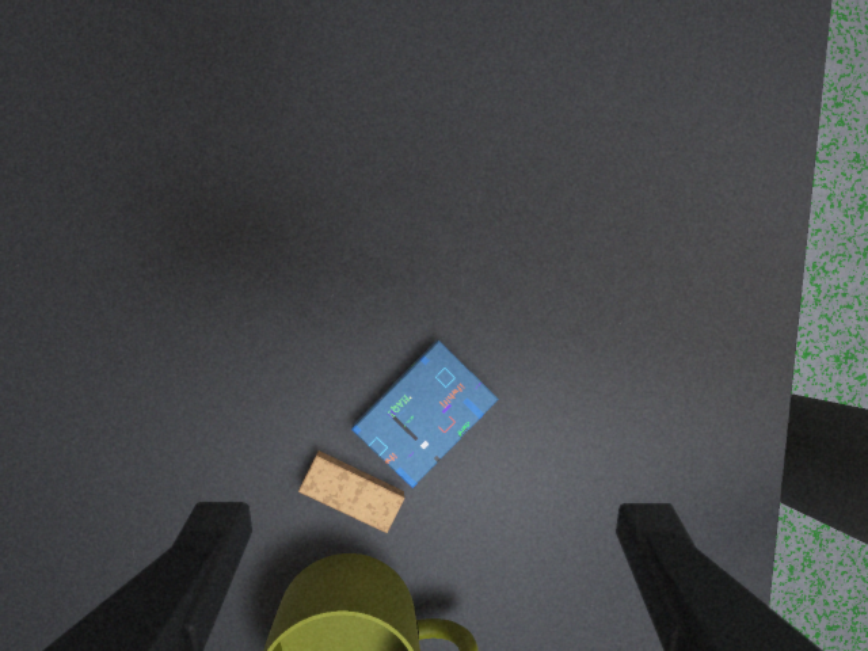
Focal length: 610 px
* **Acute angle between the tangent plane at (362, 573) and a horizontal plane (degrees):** 89
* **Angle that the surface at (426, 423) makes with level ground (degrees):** 0
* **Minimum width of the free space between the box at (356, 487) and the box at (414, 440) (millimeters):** 7
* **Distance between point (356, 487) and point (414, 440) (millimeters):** 41
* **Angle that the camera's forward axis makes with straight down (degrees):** 5
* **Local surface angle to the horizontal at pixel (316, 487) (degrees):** 0
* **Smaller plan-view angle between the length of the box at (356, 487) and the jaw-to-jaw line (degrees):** 27
